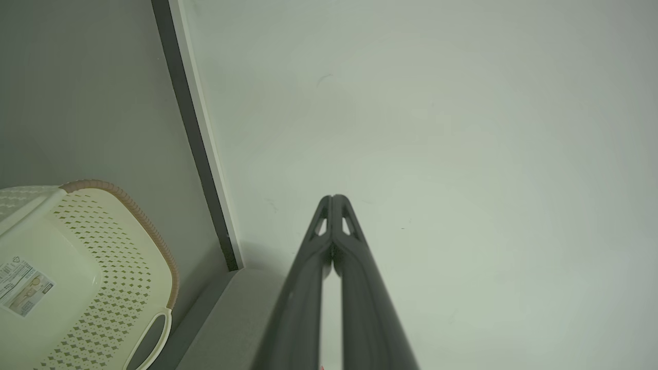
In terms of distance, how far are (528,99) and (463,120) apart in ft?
0.28

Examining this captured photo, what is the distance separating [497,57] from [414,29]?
116 millimetres

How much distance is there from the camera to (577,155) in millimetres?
347

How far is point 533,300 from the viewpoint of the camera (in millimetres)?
471

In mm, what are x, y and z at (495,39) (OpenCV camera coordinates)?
(215, -180, 312)

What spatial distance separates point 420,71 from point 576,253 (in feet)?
1.44

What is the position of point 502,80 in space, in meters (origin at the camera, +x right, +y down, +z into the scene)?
(0.238, -0.134, 0.333)

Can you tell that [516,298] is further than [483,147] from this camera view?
Yes

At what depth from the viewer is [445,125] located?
0.38m

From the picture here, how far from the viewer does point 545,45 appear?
0.991ft

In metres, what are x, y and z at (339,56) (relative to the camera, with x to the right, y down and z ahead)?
(0.018, -0.185, 0.377)

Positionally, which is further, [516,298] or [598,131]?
[516,298]

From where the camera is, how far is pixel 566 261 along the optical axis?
0.44 metres

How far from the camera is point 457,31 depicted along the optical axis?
12.54 inches

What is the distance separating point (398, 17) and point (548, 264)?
0.49 m

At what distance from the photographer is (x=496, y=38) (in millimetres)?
312

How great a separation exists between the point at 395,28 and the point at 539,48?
0.18 metres

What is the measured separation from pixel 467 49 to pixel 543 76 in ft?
0.35

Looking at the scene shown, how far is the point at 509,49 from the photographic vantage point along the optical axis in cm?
31.3

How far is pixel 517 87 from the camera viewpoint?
0.33 metres
